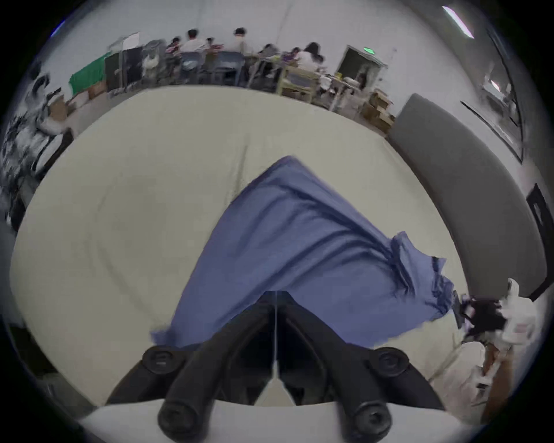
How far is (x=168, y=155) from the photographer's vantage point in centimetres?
34.0

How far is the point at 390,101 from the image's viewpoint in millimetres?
3647

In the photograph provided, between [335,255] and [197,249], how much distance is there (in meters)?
0.242

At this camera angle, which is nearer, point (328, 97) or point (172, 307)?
point (172, 307)

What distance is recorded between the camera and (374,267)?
300 millimetres

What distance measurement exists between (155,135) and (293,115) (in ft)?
1.972

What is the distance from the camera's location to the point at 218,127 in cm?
46.0

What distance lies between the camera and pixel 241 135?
1.491 ft

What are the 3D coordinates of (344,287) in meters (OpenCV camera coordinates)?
(0.119, 0.117, 0.261)

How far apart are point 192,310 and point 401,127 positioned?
60.48 inches

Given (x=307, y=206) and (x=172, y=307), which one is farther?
(x=307, y=206)

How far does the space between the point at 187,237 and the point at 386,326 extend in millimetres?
403

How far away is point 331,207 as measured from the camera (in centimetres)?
34.4

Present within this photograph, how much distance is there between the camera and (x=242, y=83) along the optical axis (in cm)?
237.1

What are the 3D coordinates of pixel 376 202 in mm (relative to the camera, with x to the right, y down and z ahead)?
(303, -62, 443)

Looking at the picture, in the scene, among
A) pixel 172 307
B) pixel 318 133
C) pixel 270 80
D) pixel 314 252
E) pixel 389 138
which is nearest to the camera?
pixel 172 307

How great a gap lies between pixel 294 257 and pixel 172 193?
265 mm

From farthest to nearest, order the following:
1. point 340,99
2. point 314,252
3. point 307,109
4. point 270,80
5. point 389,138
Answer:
point 270,80
point 340,99
point 389,138
point 307,109
point 314,252

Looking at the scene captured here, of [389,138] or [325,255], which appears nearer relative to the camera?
[325,255]

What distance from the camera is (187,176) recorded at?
0.316 m

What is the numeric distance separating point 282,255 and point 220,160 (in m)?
0.273

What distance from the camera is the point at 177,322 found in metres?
0.173

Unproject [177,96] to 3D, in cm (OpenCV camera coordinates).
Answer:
(-54.9, -69.5, 61.3)
